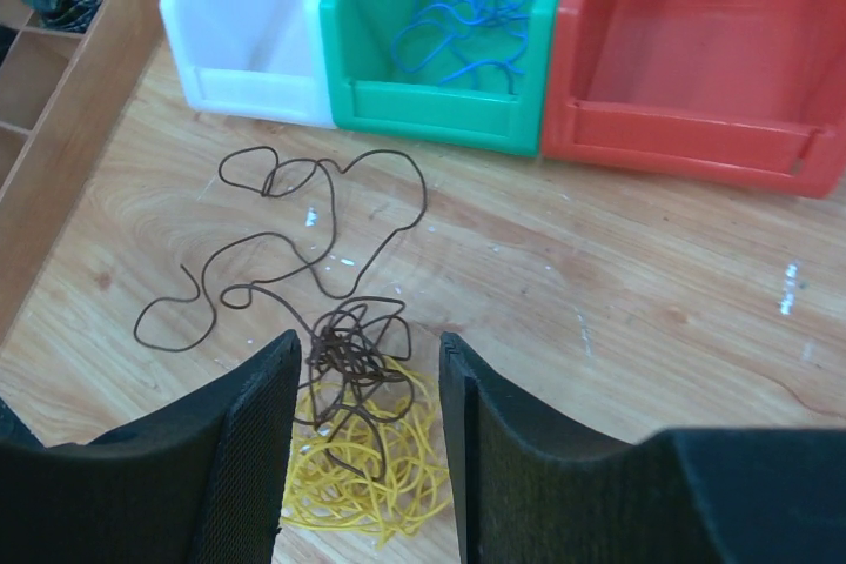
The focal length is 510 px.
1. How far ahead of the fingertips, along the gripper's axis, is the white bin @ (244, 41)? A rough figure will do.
287 mm
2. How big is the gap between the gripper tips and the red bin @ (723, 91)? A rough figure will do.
236 mm
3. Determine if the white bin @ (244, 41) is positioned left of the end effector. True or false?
True
